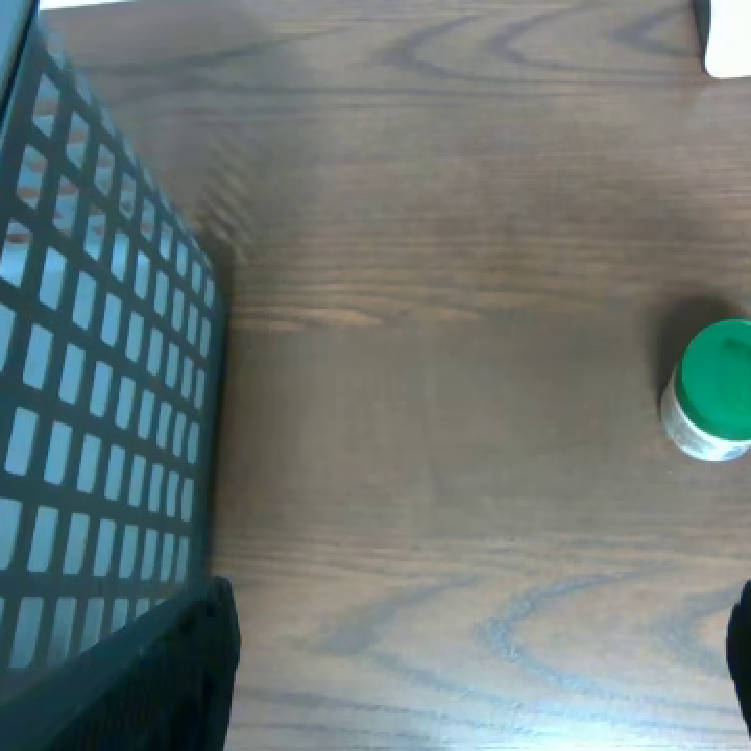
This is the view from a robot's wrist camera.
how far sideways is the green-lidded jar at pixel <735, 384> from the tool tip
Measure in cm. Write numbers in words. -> Fourteen centimetres to the right
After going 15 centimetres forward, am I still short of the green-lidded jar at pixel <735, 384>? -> Yes
